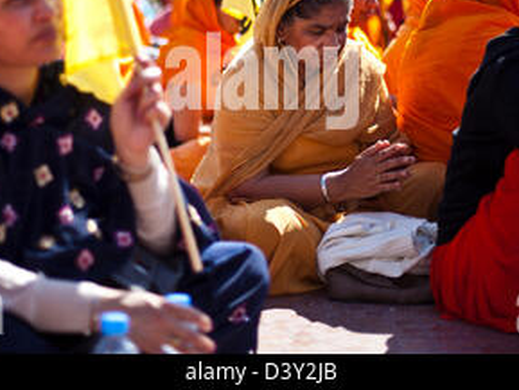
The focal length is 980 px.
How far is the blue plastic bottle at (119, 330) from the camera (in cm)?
236.1
